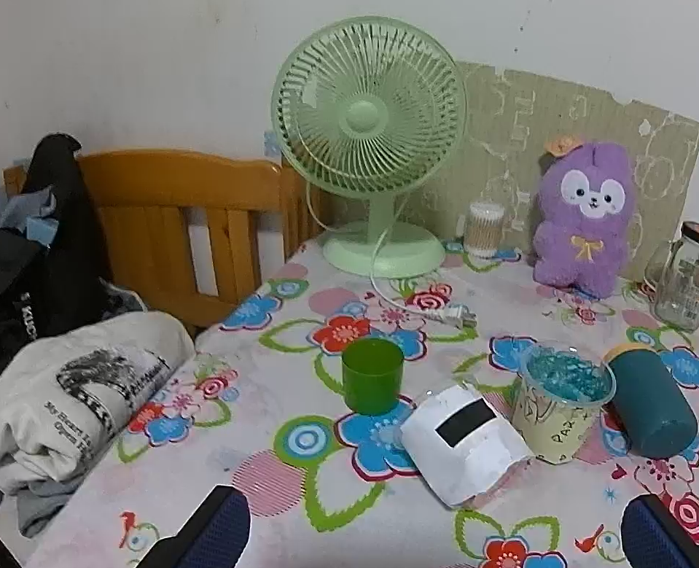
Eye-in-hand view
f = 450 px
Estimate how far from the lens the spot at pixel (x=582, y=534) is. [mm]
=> 248 millimeters.
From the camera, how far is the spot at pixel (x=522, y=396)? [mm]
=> 318 millimeters.
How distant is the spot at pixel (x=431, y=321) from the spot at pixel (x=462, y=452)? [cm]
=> 24.7 centimeters.
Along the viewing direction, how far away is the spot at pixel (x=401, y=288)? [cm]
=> 56.9 centimeters.
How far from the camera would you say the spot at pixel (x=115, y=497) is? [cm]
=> 28.5 centimeters.
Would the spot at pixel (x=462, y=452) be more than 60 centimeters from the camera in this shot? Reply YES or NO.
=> NO.
